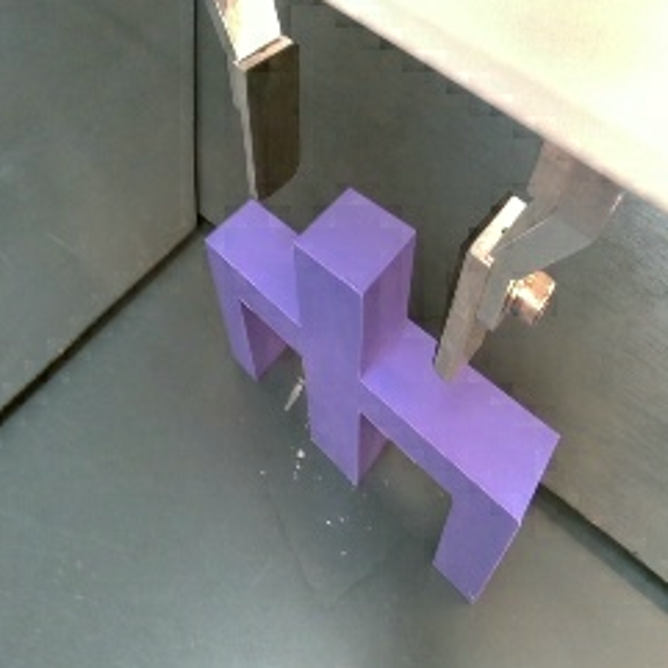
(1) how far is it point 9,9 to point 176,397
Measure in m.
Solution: Roughly 0.189 m
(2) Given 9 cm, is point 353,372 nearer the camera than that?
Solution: Nope
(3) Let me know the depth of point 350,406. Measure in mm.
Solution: Roughly 175 mm
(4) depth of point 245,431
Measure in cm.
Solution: Roughly 22.8 cm
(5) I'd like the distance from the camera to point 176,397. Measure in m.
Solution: Roughly 0.239 m
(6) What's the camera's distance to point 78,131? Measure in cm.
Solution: Roughly 25.8 cm
